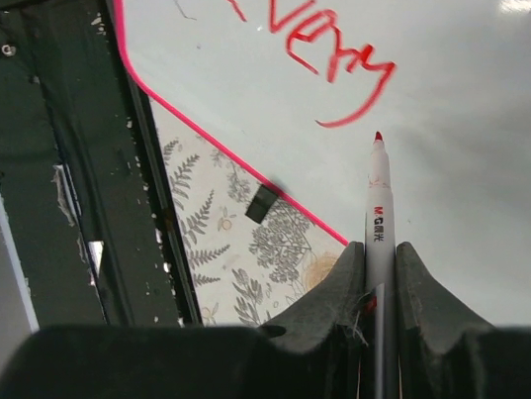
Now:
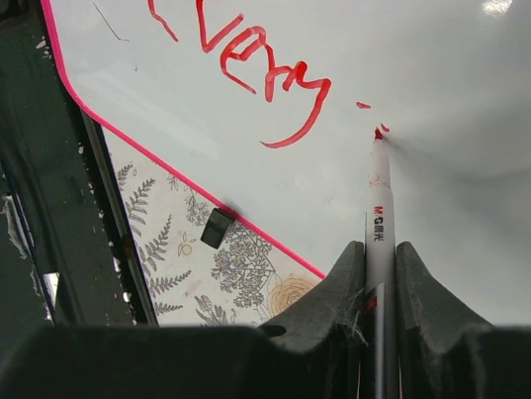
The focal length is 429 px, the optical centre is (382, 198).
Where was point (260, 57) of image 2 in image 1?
[327, 40]
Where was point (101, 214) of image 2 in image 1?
[146, 187]
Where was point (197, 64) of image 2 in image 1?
[262, 44]
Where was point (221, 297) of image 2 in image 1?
[258, 272]
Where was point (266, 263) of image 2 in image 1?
[303, 241]
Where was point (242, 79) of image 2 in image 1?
[306, 60]
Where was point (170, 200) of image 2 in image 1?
[213, 176]
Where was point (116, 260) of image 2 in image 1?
[158, 232]
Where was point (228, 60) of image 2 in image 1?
[295, 41]
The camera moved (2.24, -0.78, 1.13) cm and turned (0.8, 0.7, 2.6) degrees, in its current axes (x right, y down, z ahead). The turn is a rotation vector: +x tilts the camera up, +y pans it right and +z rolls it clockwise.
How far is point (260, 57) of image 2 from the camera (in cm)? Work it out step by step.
Match in image 1: (327, 40)
Lens distortion: small
With the camera's turn undone = (327, 40) rotated by (-0.8, -0.7, -2.6) degrees = (315, 49)
Parallax in x = 315 - 260 = 55 px
Pixels from centre = 315 - 382 = -67 px
Depth = (focal length * move right - pixels from centre * move ahead) / parallax = (429 * 2.24 - (-67) * 1.13) / 55 = (960.96 - (-75.71)) / 55 = 1036.67 / 55 = 18.8 cm
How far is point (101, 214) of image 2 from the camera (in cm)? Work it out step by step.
Match in image 1: (146, 187)
Lens distortion: small
With the camera's turn undone = (146, 187) rotated by (-0.8, -0.7, -2.6) degrees = (139, 204)
Parallax in x = 139 - 101 = 38 px
Pixels from centre = 139 - 382 = -243 px
Depth = (focal length * move right - pixels from centre * move ahead) / parallax = (429 * 2.24 - (-243) * 1.13) / 38 = (960.96 - (-274.59)) / 38 = 1235.55 / 38 = 32.5 cm
